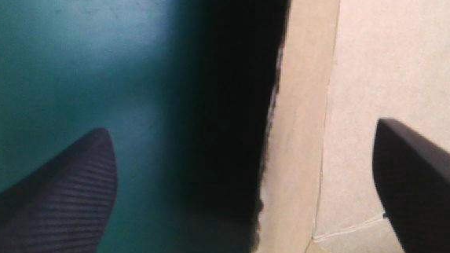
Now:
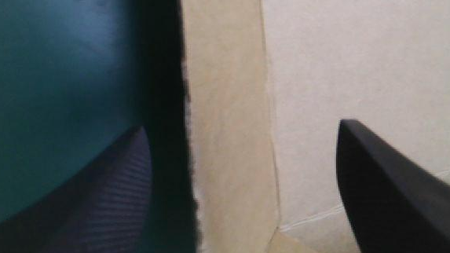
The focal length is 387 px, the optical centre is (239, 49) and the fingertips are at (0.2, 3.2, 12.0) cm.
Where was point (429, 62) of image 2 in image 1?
out of view
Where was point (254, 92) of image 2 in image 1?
[320, 92]
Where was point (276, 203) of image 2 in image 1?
[314, 212]
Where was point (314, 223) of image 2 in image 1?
[346, 236]
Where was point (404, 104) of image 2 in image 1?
[444, 122]
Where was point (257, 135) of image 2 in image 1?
[314, 138]
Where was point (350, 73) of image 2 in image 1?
[405, 85]
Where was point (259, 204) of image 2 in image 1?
[303, 211]
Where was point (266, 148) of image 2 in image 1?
[318, 153]
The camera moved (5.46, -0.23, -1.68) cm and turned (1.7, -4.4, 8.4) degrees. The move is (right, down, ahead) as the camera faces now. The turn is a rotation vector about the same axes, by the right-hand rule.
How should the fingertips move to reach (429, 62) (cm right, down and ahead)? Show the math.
In image 1: out of view, so can't triangulate
Estimated depth ≈ 28.9 cm
Right of the camera ≈ 14.0 cm
Down from the camera ≈ 0.9 cm
From the fingertips = (right, down, depth) − fingertips = (14.0, 0.9, 28.9) − (0.2, 3.2, 12.0) = (13.8, -2.3, 16.9) cm
Between the fingers? no
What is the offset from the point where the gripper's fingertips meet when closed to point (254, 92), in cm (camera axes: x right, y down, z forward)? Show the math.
In image 1: (320, 92)
Lens distortion: small
Without the rotation = (320, 92) rotated by (-1.7, 4.4, -8.4) degrees = (358, 90)
Shift in x = 358 − 254 = 104 px
Pixels from centre = 358 − 239 = 119 px
Depth = (focal length × move right − pixels from centre × move ahead) / shift = (387 × 5.46 − 119 × (-1.68)) / 104 = (2113.02 − (-199.92)) / 104 = 2312.94 / 104 = 22.2 cm
Right of the camera = (x − centre x) × depth / focal length = (254 − 239) × 22.2 / 387 = 0.9 cm
Down from the camera = (y − centre y) × depth / focal length = (92 − 49) × 22.2 / 387 = 2.5 cm
From the fingertips = (right, down, depth) − fingertips = (0.9, 2.5, 22.2) − (0.2, 3.2, 12.0) = (0.7, -0.7, 10.2) cm
Between the fingers? no
